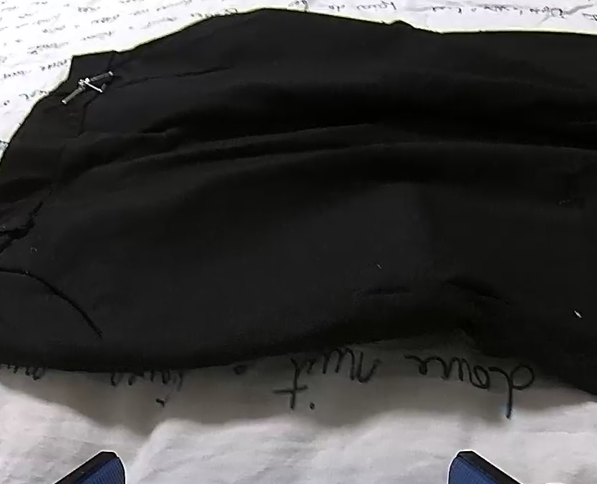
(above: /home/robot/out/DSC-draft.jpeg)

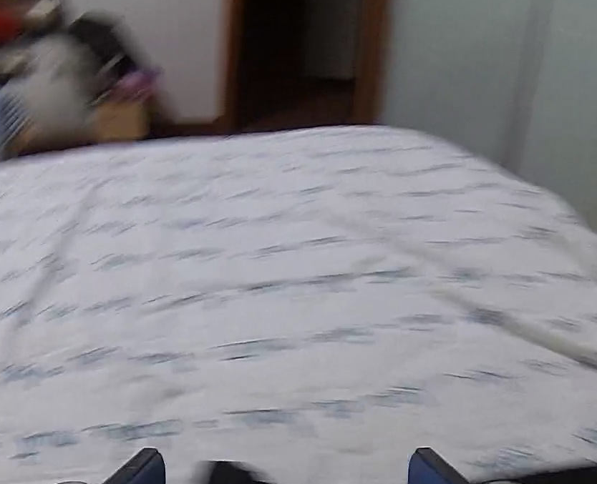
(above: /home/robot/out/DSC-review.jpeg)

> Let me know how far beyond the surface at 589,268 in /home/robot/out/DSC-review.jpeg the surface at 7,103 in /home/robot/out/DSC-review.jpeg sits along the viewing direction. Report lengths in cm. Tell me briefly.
Around 71.9 centimetres deeper.
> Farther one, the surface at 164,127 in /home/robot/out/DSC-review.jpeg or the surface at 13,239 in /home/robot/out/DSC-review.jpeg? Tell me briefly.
The surface at 164,127 in /home/robot/out/DSC-review.jpeg is further away.
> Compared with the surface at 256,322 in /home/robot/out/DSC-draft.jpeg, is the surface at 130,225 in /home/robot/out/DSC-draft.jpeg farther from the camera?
Yes.
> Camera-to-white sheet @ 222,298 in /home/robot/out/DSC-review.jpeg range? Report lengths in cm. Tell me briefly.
Around 39.3 centimetres.
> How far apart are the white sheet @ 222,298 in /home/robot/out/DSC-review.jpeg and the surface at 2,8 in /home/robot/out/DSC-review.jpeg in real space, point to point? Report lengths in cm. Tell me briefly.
~216.0 centimetres
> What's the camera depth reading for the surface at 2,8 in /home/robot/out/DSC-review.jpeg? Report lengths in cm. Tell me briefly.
Roughly 186.2 centimetres from the viewpoint.
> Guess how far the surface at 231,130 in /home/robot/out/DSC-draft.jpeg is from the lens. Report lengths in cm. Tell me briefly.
Estimated at 30.4 centimetres.
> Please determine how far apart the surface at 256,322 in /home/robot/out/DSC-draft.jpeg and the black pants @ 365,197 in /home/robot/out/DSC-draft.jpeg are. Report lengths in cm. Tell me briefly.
Roughly 8.6 centimetres in a straight line.
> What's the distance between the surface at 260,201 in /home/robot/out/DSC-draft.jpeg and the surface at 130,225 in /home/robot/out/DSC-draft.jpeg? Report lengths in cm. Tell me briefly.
Roughly 6.3 centimetres.
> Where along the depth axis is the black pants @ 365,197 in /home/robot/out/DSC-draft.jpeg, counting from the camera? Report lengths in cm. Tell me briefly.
Maybe 24.9 centimetres.
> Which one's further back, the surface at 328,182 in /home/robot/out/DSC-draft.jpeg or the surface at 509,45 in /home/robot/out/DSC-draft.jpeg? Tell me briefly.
The surface at 509,45 in /home/robot/out/DSC-draft.jpeg is farther.
